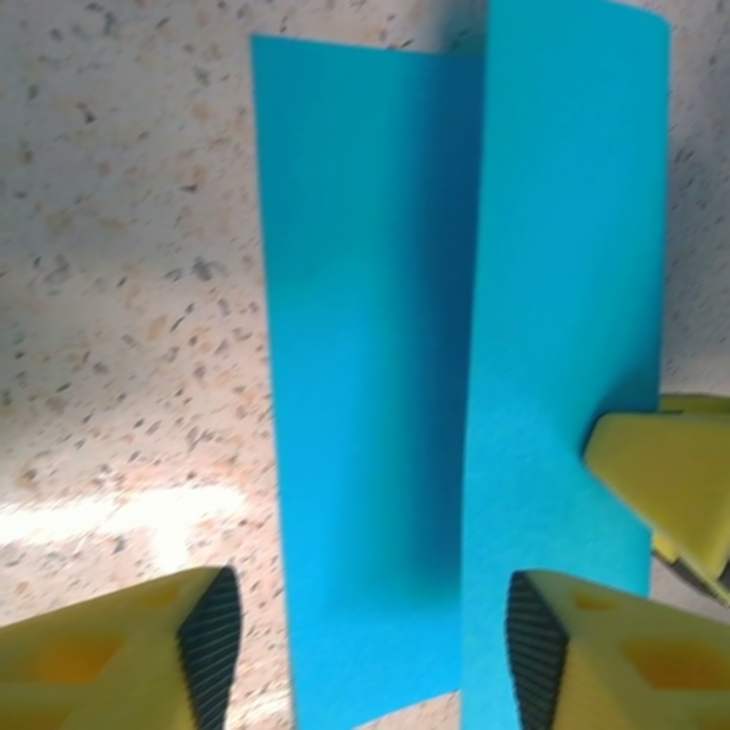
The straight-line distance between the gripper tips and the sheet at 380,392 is 2.8 inches.
